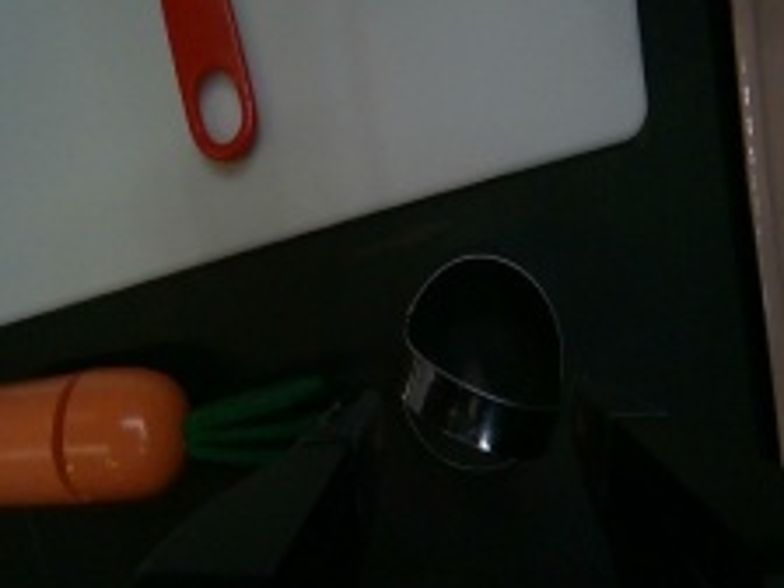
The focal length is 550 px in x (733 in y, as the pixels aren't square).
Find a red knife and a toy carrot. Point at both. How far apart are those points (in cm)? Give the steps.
Red knife: at (201, 40), depth ≈ 19.0 cm
Toy carrot: at (85, 432), depth ≈ 18.3 cm
Gap across the image ≈ 10.8 cm
Depth gap = 19.0 - 18.3 = 0.7 cm
Straight-line distance = sqrt(gap across the image^2 + depth gap^2) = sqrt(10.8^2 + 0.7^2) = 10.8 cm
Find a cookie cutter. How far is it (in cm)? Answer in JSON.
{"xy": [481, 365], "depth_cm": 20.9}
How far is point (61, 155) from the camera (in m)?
0.197
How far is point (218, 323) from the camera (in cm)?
20.7
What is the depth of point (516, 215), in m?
0.202
